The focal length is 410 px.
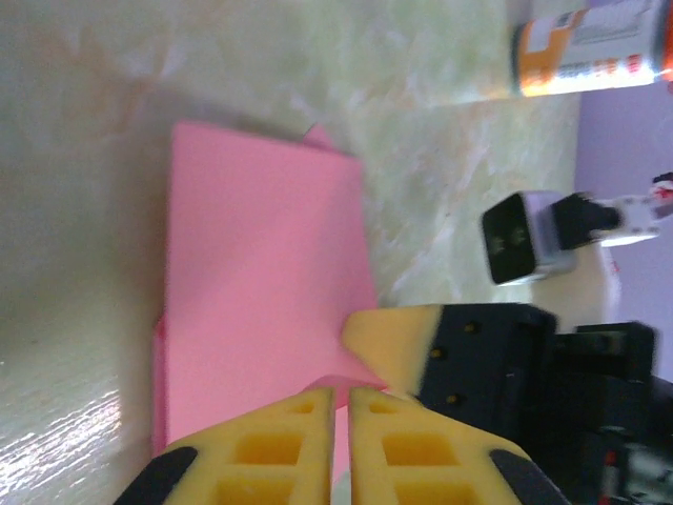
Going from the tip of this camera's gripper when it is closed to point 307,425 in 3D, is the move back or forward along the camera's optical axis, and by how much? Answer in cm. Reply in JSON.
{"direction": "back", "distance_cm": 2.4}

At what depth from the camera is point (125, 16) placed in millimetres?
104

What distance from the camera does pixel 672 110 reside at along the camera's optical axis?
1.497 feet

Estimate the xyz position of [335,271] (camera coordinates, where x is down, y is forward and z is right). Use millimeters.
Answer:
(8, 177, 0)

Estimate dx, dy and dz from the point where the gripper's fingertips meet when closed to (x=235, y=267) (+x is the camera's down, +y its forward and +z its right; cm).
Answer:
(-2.5, 4.3, -3.5)

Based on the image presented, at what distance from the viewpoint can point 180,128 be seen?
11.9 cm

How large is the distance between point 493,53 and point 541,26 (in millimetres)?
47

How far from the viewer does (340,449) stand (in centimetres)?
19.7

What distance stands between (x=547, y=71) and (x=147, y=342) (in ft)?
1.006

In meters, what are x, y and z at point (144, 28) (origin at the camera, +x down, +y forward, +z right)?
(-0.059, 0.108, -0.051)

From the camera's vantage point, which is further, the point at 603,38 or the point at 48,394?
the point at 603,38

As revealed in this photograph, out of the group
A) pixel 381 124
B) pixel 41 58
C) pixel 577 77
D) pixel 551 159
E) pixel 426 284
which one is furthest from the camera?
pixel 551 159

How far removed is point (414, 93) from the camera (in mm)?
210

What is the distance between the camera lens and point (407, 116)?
0.207m

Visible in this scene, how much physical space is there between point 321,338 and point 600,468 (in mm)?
106

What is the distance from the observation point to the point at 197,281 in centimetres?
12.8

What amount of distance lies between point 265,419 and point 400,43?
0.182 metres

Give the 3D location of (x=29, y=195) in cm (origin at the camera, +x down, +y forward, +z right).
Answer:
(-1.3, 9.4, -7.1)

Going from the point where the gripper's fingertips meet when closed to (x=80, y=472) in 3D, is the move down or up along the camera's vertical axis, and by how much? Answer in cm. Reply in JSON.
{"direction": "down", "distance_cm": 3.0}

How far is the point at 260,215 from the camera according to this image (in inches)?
5.65

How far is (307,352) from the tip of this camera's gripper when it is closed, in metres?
0.075

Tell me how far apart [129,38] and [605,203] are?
0.657 feet

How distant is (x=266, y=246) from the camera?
147 mm

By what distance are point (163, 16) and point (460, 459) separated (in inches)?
4.96

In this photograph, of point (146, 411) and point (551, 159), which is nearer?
point (146, 411)

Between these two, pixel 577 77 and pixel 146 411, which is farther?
pixel 577 77

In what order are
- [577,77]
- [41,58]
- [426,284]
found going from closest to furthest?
[41,58], [426,284], [577,77]
